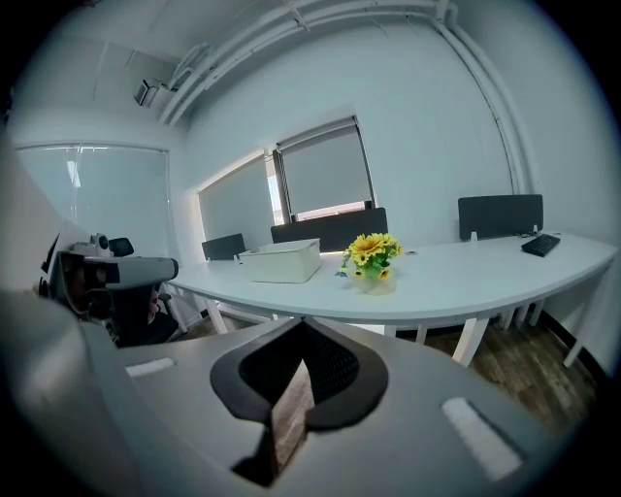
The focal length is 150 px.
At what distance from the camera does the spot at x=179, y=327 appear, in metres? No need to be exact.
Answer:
1.26 metres
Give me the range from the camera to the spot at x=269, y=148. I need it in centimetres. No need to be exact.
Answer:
119 centimetres
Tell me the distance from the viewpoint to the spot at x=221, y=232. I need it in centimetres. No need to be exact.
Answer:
160 centimetres
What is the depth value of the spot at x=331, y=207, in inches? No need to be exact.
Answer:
45 inches
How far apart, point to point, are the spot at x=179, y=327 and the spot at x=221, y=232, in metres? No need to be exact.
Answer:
1.26 metres
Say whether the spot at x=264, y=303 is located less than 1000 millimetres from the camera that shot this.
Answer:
yep
